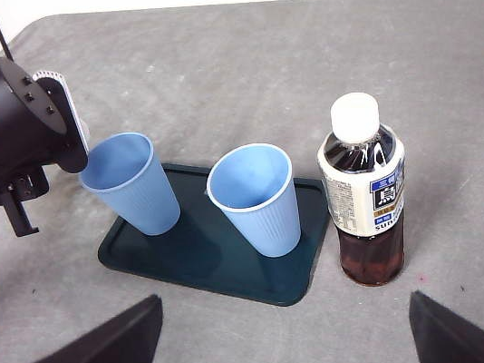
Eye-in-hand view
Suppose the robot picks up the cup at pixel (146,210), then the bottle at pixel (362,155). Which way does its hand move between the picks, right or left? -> right
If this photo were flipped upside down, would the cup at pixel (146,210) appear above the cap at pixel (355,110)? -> yes
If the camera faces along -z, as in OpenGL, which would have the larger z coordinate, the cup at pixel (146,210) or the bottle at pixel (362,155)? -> the bottle
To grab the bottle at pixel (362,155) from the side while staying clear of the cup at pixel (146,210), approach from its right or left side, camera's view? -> right
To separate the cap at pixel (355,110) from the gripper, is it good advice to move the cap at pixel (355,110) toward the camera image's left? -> no
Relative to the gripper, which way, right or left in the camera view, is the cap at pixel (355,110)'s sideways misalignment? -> right
